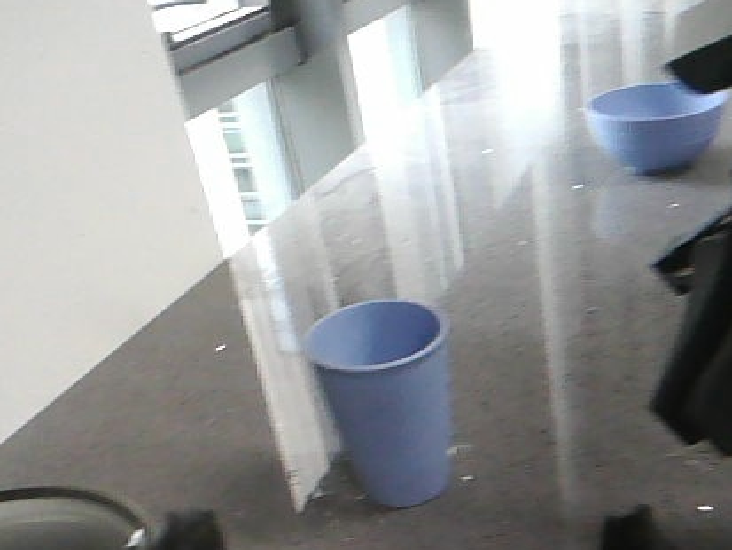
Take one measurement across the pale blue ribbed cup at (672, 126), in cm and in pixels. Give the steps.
Real span ≈ 13.1 cm
Edge pixels: (592, 132), (719, 123)
Apparent span = √((719 - 592)² + (132 - 123)²) = 127 px
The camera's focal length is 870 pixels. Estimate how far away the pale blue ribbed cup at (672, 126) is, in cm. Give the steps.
Distance from the camera = focal length · real span / apparent span = 870 · 13.1 / 127 = 89.7 cm
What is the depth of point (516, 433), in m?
0.578
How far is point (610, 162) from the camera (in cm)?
100.8
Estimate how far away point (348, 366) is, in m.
0.522
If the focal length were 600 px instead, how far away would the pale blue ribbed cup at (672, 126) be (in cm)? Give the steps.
Distance from the camera = focal length · real span / apparent span = 600 · 13.1 / 127 = 61.9 cm
